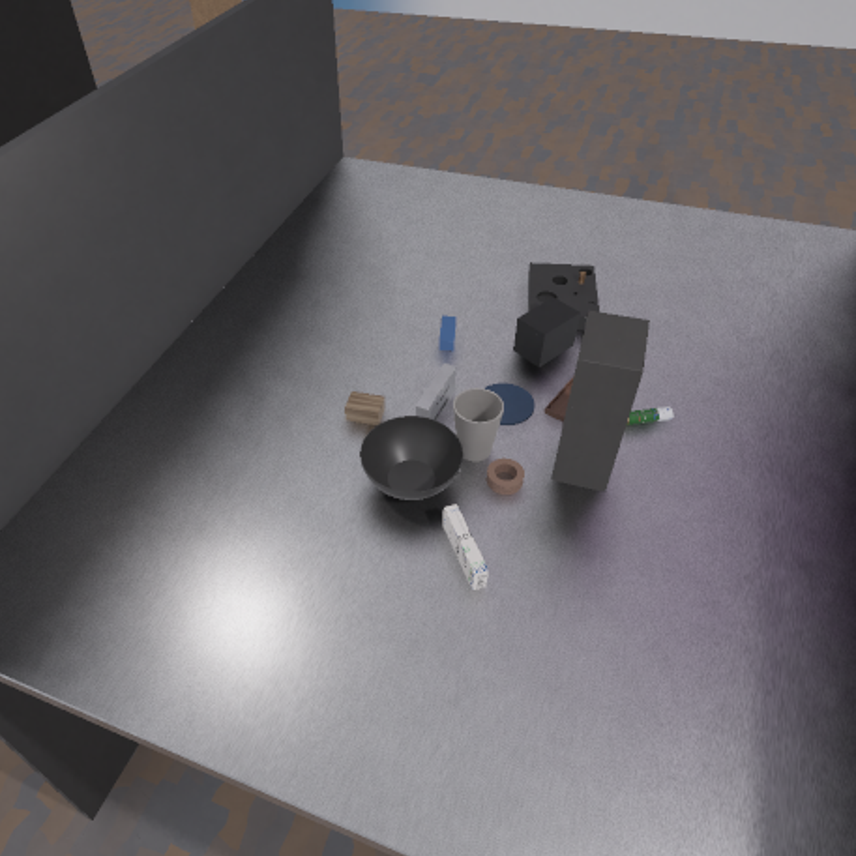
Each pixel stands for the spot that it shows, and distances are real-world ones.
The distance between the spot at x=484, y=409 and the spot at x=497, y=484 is 11.8 cm.
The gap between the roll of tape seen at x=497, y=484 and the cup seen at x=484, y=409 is 2.0 cm.
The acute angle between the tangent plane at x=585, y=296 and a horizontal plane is 0°.
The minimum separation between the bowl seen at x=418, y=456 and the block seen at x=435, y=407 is 1.9 cm.
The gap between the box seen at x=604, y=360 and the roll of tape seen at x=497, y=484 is 4.0 cm.
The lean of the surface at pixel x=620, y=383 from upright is 0°.
